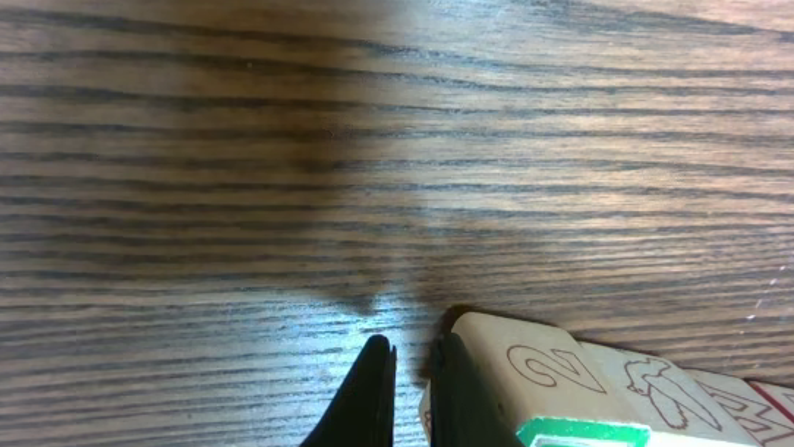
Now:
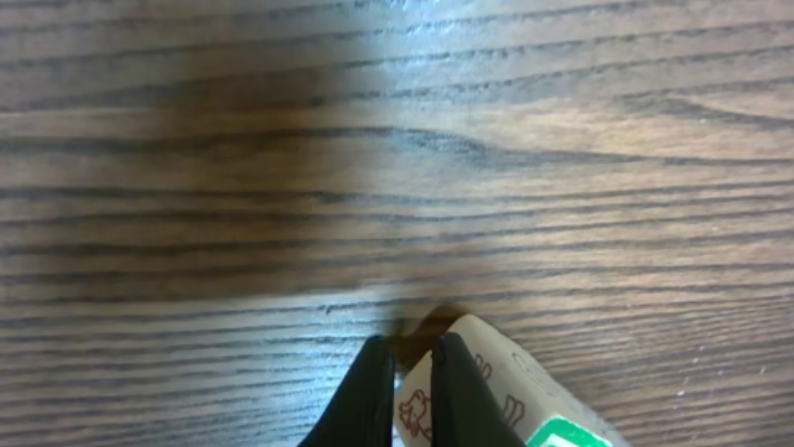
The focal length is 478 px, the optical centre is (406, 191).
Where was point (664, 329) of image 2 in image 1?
[744, 242]
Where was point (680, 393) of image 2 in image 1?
[750, 317]
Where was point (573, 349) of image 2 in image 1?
[640, 258]
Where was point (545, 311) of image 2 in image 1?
[615, 212]
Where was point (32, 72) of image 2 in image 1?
out of view
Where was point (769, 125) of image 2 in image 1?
out of view
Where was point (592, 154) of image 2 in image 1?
[695, 20]
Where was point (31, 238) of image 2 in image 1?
[15, 77]
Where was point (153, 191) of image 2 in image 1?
[162, 26]
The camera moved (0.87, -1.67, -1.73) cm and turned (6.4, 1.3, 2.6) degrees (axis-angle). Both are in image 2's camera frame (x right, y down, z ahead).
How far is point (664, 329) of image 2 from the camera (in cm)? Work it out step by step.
Same point in image 1: (744, 242)
Lens distortion: small
With the camera's turn undone = (744, 242) rotated by (-6.4, -1.3, -2.6) degrees = (737, 280)
Parallax in x = 737 − 664 = 73 px
Pixels from centre = 737 − 406 = 331 px
Depth = (focal length × move right − pixels from centre × move ahead) / parallax = (478 × 0.87 − 331 × (-1.73)) / 73 = (415.86 − (-572.63)) / 73 = 988.49 / 73 = 13.5 cm
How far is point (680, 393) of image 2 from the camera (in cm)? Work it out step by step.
Same point in image 1: (750, 317)
Lens distortion: small
With the camera's turn undone = (750, 317) rotated by (-6.4, -1.3, -2.6) degrees = (752, 357)
Parallax in x = 752 − 680 = 72 px
Pixels from centre = 752 − 406 = 346 px
Depth = (focal length × move right − pixels from centre × move ahead) / parallax = (478 × 0.87 − 346 × (-1.73)) / 72 = (415.86 − (-598.58)) / 72 = 1014.44 / 72 = 14.1 cm
